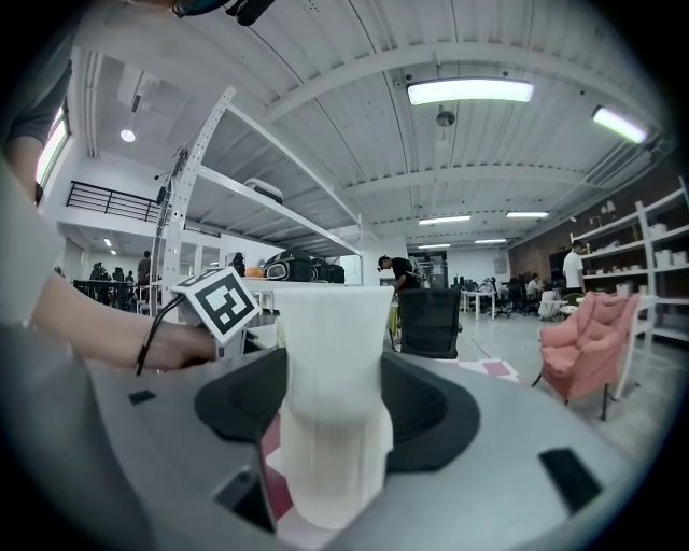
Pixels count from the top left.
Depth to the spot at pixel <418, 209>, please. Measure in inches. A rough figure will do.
Roughly 144 in.

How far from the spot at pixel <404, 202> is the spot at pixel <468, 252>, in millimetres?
It comes to 3202 mm.

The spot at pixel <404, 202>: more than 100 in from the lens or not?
Yes

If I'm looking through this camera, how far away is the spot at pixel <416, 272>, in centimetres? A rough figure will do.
Around 224 cm.

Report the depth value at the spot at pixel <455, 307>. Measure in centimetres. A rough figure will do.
Depth: 106 cm.

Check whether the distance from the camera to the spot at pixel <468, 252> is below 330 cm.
No

